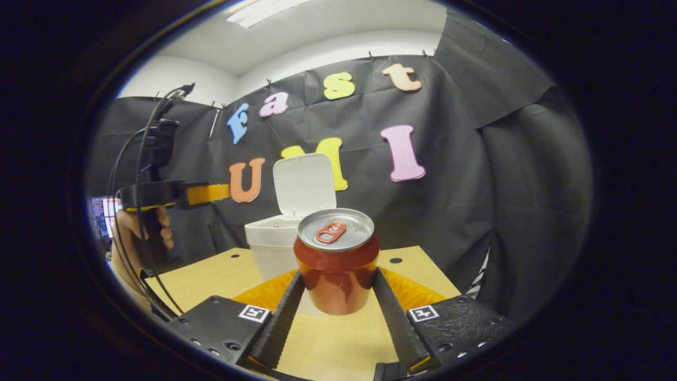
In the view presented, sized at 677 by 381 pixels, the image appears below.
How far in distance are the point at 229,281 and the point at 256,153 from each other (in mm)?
850

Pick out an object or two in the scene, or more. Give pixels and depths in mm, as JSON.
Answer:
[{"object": "wooden desktop", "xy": [211, 275], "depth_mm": 500}, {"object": "red aluminium pop can", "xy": [337, 260], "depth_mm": 100}]

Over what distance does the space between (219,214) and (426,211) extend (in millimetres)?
1311

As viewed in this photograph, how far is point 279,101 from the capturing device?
36.16 inches

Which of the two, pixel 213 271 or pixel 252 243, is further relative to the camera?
pixel 213 271

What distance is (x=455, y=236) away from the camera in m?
0.657

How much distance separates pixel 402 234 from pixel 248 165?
3.316ft

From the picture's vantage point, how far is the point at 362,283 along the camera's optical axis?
0.364 ft

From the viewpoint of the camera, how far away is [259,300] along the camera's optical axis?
77 mm

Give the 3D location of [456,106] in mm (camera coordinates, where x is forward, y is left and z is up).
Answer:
(595, -601, 529)

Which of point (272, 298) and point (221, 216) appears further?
point (221, 216)

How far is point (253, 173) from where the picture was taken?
94.7 cm

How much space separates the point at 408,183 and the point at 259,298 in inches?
29.27

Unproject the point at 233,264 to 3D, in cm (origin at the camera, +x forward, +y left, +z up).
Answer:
(65.2, 53.8, -39.0)

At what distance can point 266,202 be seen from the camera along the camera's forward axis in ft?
3.018

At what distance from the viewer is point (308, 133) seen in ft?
2.868

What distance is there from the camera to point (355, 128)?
802 millimetres

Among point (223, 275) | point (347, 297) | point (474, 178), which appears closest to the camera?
point (347, 297)
